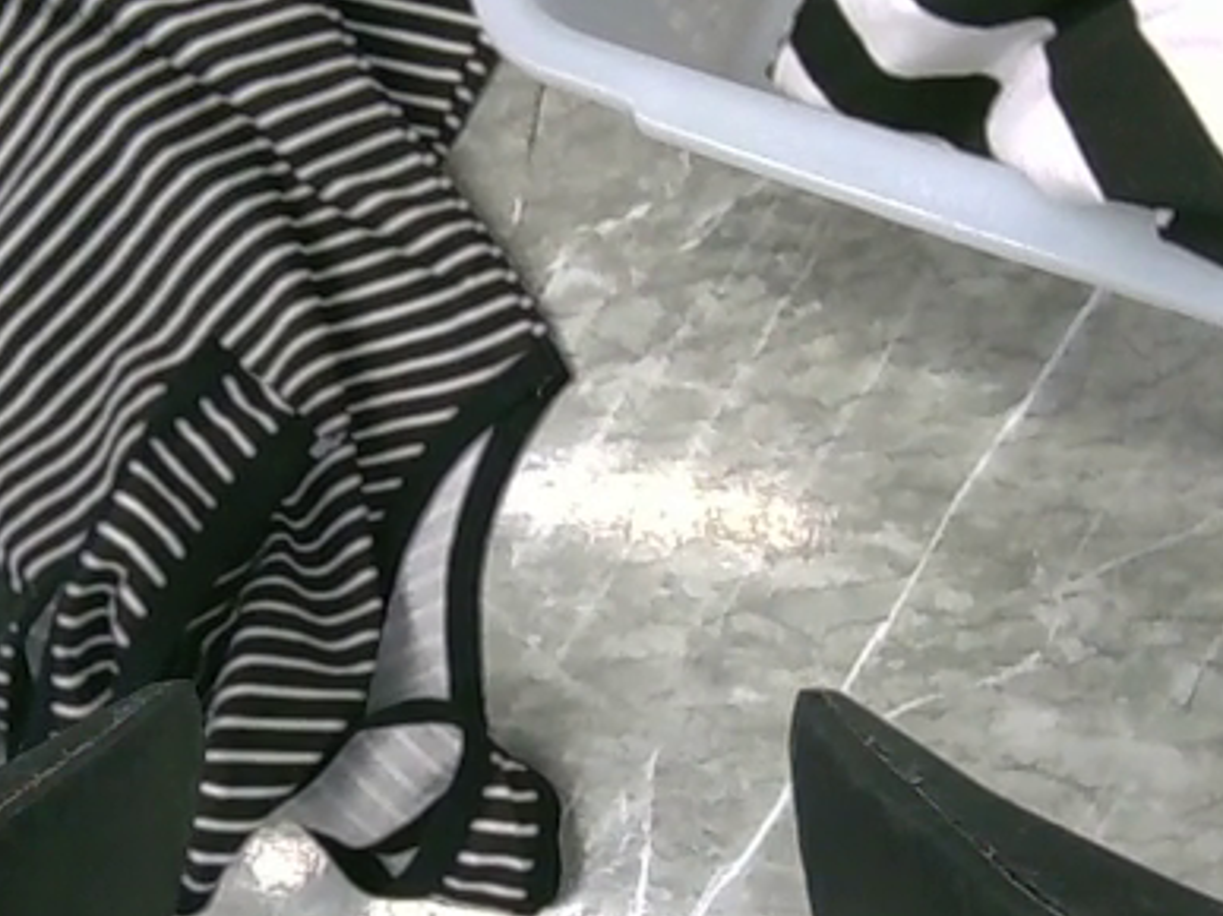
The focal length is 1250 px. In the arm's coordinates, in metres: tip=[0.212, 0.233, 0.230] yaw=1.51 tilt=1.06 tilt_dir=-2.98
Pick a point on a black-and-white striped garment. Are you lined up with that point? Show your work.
Black-and-white striped garment: pixel (181, 168)
Going straight down, the gripper lands at: (812, 736)
Error right in the picture ~ -0.181 m
Error up in the picture ~ 0.176 m
Picture right, in the arm's axes = (cos(yaw), sin(yaw)) = (cos(1.51), sin(1.51)) = (0.061, 0.998)
Picture up, in the arm's axes = (-sin(yaw), cos(yaw)) = (-0.998, 0.061)
Move = error right * picture right + error up * picture up = -0.181 * (0.061, 0.998) + 0.176 * (-0.998, 0.061) = (-0.187, -0.170) m
New position = tip + move = (0.212, 0.233) + (-0.187, -0.170) = (0.025, 0.063) m
Distance to move = sqrt((-0.187)**2 + (-0.170)**2) = 0.253 m
Lined up (within 0.02 m)? 0.253 >= 0.02, so no
